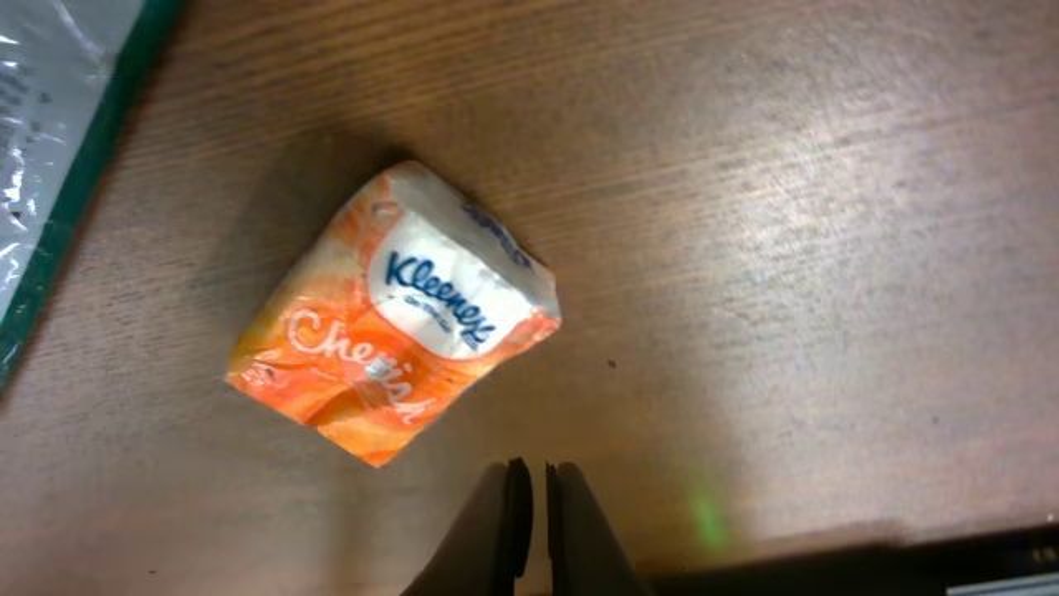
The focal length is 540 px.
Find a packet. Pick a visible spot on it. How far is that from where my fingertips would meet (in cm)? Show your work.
Where the fingertips would meet: pixel (523, 493), depth ≈ 9.5 cm
Packet: pixel (414, 300), depth ≈ 11.9 cm
Forward = object depth - fingertip depth = 11.9 - 9.5 = 2.4 cm
Right of the fingertips ≈ -2.4 cm
Down from the fingertips ≈ -3.4 cm
Distance = √(forward² + right² + down²) = √(2.4² + (-2.4)² + (-3.4)²) = 4.8 cm
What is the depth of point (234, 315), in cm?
15.4
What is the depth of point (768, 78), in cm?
11.9
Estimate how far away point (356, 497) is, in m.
0.215
